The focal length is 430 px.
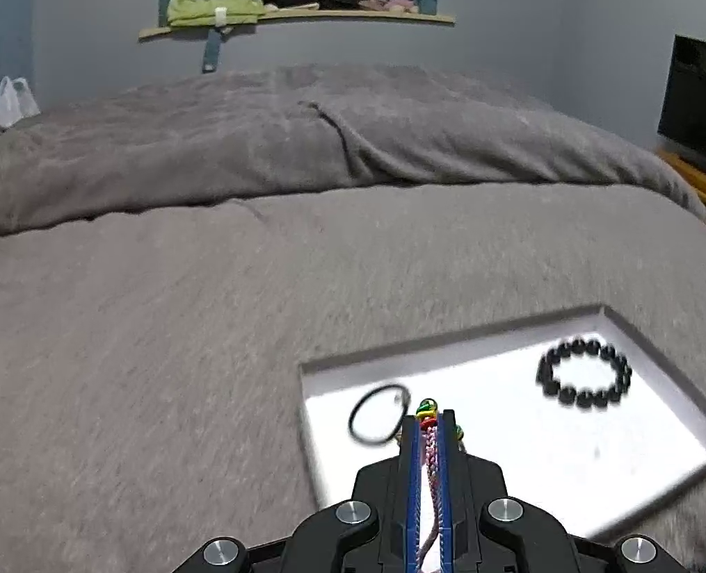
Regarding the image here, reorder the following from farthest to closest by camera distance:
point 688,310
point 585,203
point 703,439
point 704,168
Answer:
point 704,168 → point 585,203 → point 688,310 → point 703,439

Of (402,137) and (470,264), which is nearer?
(470,264)

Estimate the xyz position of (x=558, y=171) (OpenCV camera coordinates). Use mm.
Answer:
(375, -225, 719)

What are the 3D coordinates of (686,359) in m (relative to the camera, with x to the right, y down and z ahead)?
(0.325, 0.068, 0.325)

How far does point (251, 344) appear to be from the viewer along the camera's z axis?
388mm

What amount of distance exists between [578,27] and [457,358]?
8.104ft

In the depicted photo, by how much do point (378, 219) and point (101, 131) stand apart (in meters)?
0.703

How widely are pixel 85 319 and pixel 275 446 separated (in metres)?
0.301

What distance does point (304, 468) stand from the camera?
27.6cm

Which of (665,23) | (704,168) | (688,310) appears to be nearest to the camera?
(688,310)

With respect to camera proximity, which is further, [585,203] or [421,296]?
[585,203]

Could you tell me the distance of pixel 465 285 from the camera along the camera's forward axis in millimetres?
452

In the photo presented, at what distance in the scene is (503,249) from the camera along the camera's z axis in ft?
1.697

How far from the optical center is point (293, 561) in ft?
0.199

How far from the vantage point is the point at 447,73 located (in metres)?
1.259

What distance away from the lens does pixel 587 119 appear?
197.8 centimetres

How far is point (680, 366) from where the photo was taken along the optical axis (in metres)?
0.318

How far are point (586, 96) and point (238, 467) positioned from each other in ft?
8.071

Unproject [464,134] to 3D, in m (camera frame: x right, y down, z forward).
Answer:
(0.187, -0.273, 0.708)

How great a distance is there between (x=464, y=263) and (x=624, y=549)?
17.82 inches

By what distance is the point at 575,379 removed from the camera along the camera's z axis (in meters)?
0.323

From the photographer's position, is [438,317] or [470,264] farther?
[470,264]

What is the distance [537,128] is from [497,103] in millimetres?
307
